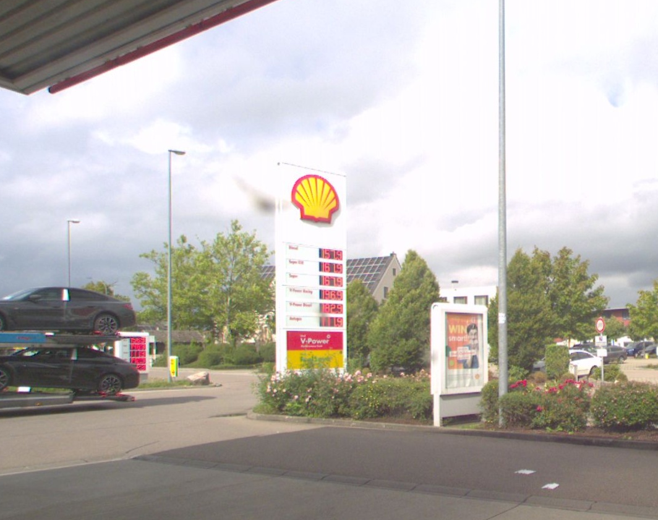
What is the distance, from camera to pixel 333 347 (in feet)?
61.8

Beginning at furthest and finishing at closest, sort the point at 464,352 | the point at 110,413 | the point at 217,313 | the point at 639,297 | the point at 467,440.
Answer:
the point at 217,313 → the point at 639,297 → the point at 110,413 → the point at 464,352 → the point at 467,440

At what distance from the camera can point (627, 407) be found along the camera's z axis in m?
8.93

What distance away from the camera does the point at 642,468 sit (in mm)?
6692

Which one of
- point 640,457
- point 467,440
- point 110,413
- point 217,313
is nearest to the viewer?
point 640,457

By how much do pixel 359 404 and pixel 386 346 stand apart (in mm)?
19724

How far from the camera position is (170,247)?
78765mm

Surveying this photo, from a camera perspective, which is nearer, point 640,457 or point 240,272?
point 640,457

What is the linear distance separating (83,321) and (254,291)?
44436mm

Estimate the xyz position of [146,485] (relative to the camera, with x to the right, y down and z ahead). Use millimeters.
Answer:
(-2152, 2778, 8250)

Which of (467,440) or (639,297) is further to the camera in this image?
(639,297)

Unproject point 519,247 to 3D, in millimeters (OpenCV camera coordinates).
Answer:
(8452, -731, 26455)

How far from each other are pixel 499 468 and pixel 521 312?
61.7 ft

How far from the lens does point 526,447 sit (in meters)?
8.95

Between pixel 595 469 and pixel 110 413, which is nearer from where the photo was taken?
pixel 595 469

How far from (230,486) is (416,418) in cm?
662

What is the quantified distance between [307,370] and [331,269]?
4.23 metres

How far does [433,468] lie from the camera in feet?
25.2

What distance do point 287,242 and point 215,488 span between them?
11.3m

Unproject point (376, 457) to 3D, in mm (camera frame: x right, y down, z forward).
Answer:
(687, 2923, 9088)

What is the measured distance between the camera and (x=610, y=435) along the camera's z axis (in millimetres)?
8897

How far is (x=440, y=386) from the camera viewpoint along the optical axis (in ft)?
42.3

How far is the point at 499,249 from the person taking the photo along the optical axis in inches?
471
